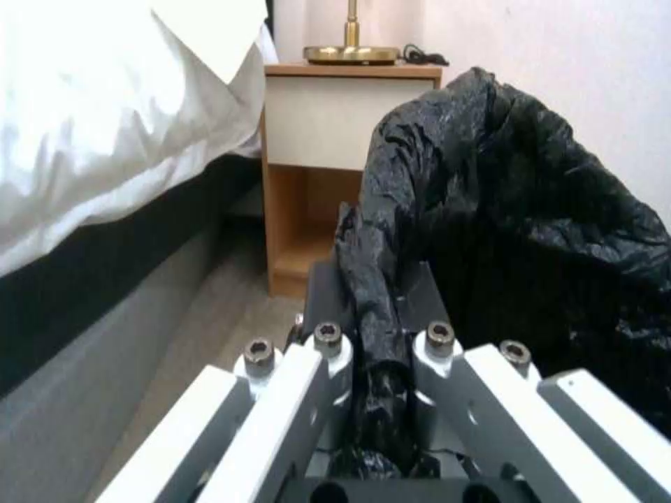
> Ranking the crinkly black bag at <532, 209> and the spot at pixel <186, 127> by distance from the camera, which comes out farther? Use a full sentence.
Of the crinkly black bag at <532, 209> and the spot at pixel <186, 127>, the more distant from the viewpoint is the spot at pixel <186, 127>.
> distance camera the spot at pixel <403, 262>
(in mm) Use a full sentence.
The camera sees the spot at pixel <403, 262> at a depth of 133 millimetres.
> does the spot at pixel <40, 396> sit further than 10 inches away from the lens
Yes
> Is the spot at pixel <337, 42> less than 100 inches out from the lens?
Yes
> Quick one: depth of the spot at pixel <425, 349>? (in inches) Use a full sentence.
The z-distance from the camera to the spot at pixel <425, 349> is 3.8 inches.
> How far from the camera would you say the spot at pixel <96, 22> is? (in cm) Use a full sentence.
The estimated depth of the spot at pixel <96, 22> from the camera is 39.2 centimetres.
